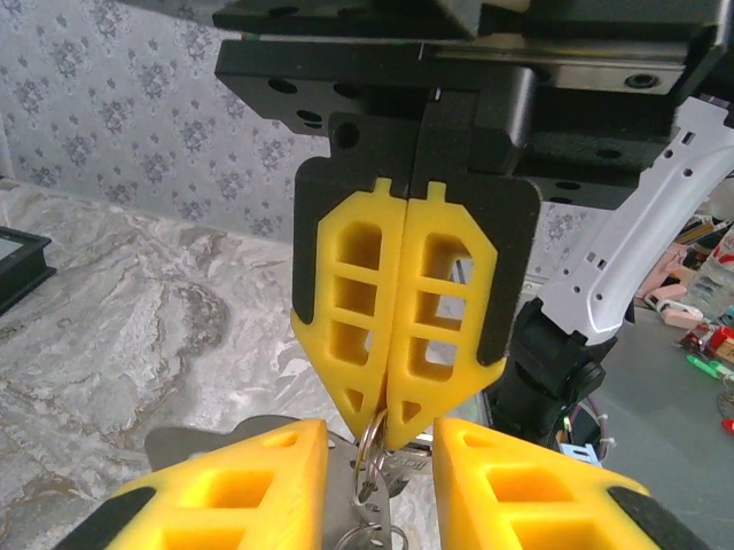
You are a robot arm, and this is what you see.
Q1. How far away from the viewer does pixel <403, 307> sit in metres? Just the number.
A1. 0.099

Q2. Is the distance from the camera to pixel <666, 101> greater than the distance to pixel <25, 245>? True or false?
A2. False.

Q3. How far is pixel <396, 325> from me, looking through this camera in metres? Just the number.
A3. 0.100

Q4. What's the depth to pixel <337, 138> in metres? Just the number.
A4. 0.099

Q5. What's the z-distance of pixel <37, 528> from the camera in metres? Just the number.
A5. 0.302

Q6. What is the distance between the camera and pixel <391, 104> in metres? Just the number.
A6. 0.097

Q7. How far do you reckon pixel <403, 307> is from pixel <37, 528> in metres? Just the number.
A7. 0.351

